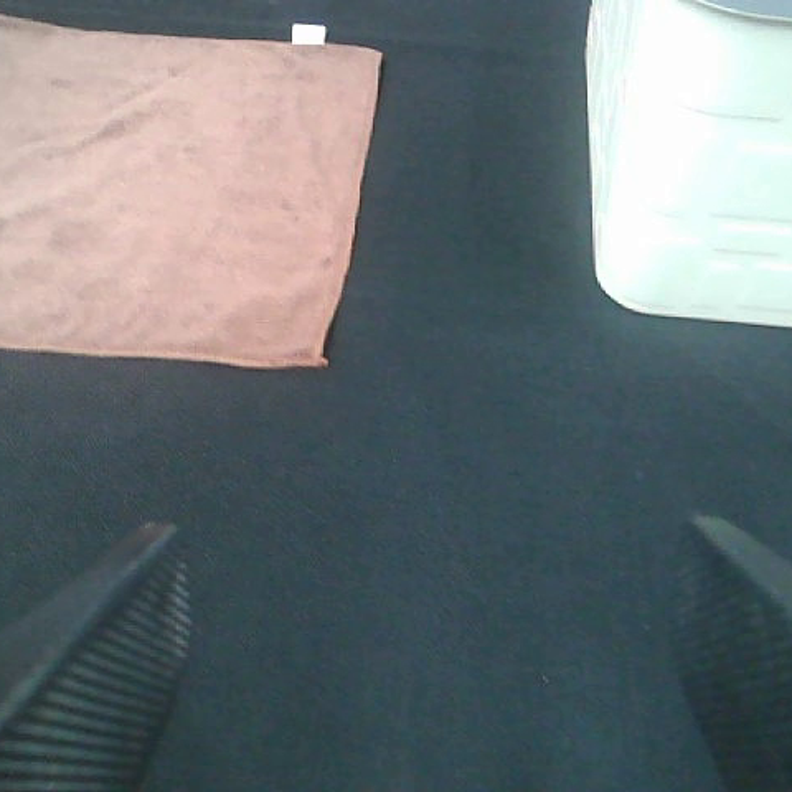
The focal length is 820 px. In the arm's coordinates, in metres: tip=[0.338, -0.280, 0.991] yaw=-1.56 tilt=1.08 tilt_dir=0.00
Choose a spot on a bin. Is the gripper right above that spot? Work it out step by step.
Bin: pixel (774, 165)
Where the gripper would land: below the picture
Gap right in the picture ≈ 0.159 m
Gap up in the picture ≈ 0.248 m
Picture right, in the arm's axes = (cos(yaw), sin(yaw)) = (cos(-1.56), sin(-1.56)) = (0.011, -1.000)
Picture up, in the arm's axes = (-sin(yaw), cos(yaw)) = (1.000, 0.011)
Move = gap right × picture right + gap up × picture up = 0.159 × (0.011, -1.000) + 0.248 × (1.000, 0.011) = (0.250, -0.156) m
New position = tip + move = (0.338, -0.280) + (0.250, -0.156) = (0.588, -0.436) m
Length of the move = √(0.250² + (-0.156)²) = 0.295 m
Lined up (within 0.02 m)? 0.295 ≥ 0.02, so no
